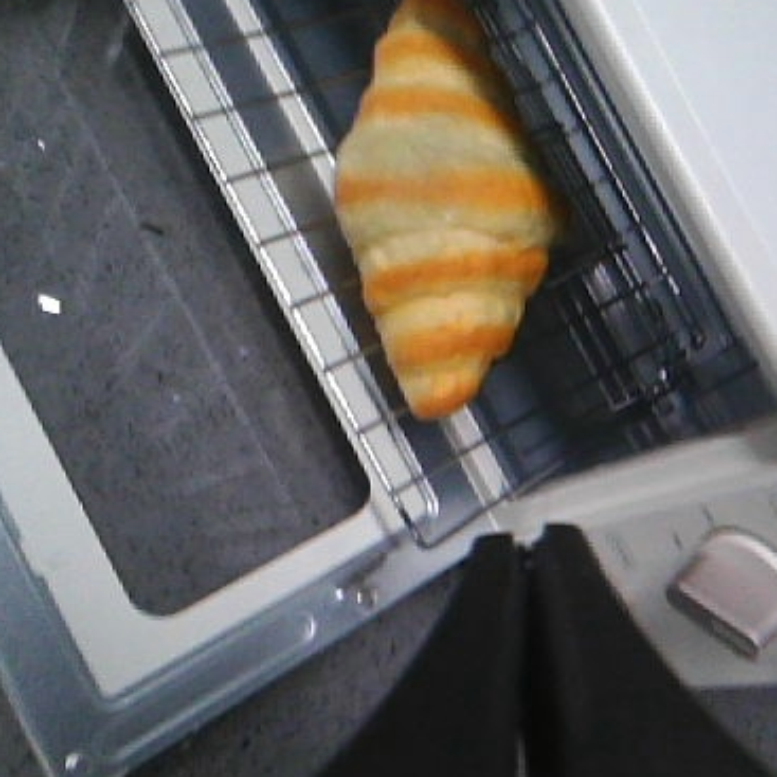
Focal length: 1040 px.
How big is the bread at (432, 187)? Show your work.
Real size: about 11.3 cm
Edge pixels: (375, 52), (503, 352)
Apparent size = sqrt((503 - 375)^2 + (352 - 52)^2) = 326 px
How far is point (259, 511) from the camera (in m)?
0.372
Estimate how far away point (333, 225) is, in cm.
38.5
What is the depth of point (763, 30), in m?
0.302
